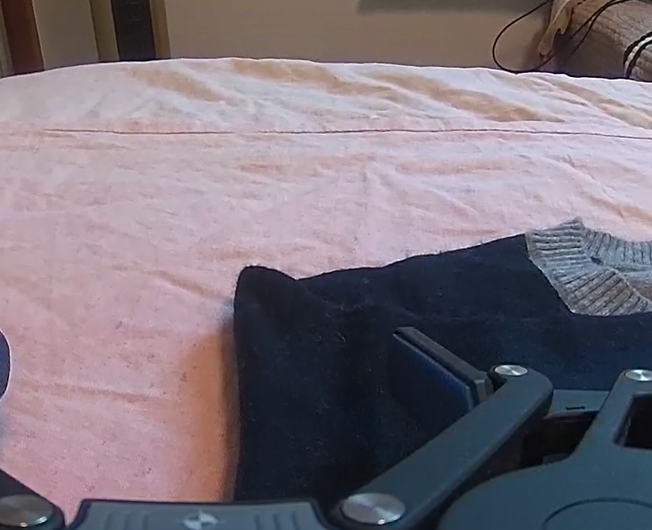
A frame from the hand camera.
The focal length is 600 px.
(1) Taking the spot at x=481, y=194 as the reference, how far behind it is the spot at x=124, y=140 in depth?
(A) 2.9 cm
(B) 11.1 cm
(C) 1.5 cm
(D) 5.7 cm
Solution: (D) 5.7 cm
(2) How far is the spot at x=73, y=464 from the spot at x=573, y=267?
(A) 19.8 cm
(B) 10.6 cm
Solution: (A) 19.8 cm
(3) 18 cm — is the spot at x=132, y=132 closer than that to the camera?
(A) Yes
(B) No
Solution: (B) No
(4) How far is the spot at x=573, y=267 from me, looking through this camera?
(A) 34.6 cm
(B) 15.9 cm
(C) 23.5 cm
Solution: (C) 23.5 cm
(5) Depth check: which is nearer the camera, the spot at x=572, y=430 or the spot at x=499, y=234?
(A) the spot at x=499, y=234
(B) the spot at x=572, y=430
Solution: (B) the spot at x=572, y=430
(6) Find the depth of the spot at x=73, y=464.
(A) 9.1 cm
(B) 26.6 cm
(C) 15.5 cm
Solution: (C) 15.5 cm
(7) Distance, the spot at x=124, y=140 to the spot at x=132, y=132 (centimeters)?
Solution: 1.4 cm.
